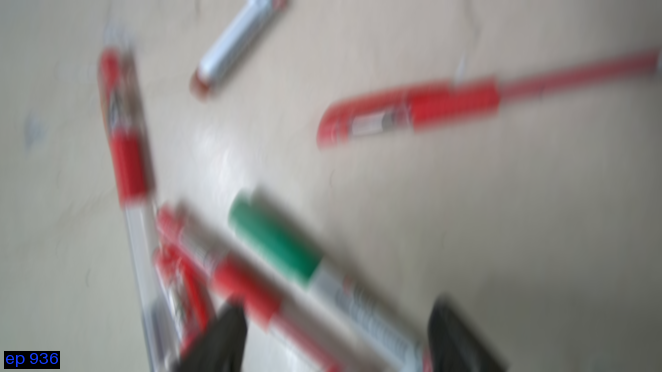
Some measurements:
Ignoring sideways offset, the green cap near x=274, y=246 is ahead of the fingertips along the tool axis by 3.1 cm.
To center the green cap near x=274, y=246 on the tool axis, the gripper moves 2.7 cm to the left and 0.1 cm up.
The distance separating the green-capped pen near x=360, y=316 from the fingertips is 2.9 cm.
